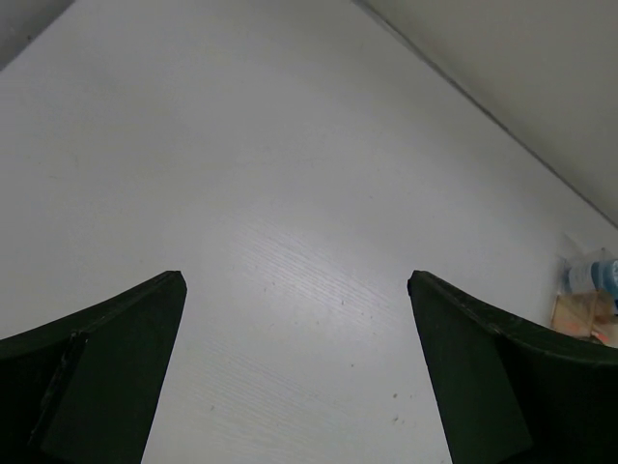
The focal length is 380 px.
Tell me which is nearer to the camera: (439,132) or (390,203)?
(390,203)

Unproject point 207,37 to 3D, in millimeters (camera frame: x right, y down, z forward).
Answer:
(-125, -239, 448)

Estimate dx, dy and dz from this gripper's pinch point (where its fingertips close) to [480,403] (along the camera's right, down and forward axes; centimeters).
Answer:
(4.7, 2.4, -5.9)

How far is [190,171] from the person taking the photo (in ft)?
1.328

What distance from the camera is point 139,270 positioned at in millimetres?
363

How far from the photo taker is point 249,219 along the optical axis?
42.1cm

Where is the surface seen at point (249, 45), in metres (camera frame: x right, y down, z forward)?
(-0.078, -0.240, 0.470)

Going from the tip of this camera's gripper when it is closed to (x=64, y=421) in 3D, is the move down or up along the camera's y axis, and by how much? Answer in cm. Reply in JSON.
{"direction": "down", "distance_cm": 2.2}

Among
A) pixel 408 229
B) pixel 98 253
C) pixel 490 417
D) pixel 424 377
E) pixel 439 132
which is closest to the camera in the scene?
pixel 490 417

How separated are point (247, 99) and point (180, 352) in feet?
0.968

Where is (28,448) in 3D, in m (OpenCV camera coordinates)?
(-0.054, 0.040, 0.072)

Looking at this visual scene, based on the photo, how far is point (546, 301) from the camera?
23.96 inches

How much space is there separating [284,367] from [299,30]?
17.07 inches

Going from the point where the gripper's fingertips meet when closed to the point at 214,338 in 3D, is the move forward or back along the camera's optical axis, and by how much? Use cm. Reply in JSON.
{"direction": "forward", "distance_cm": 23.0}

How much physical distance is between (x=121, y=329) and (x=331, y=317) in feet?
1.159

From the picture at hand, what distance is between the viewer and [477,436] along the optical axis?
93 mm

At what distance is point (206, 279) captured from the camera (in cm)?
38.8

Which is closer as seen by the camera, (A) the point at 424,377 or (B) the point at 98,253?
(B) the point at 98,253

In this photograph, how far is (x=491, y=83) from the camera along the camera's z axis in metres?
0.623

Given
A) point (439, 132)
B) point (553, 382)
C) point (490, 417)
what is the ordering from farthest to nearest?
point (439, 132)
point (490, 417)
point (553, 382)

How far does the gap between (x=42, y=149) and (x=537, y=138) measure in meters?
0.741

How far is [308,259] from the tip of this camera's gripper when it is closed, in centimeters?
29.3

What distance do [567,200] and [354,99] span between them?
0.464 metres

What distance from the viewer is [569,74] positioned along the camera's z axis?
21.89 inches

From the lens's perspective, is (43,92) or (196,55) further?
(196,55)

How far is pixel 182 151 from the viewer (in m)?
0.406

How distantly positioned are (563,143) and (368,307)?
0.496m
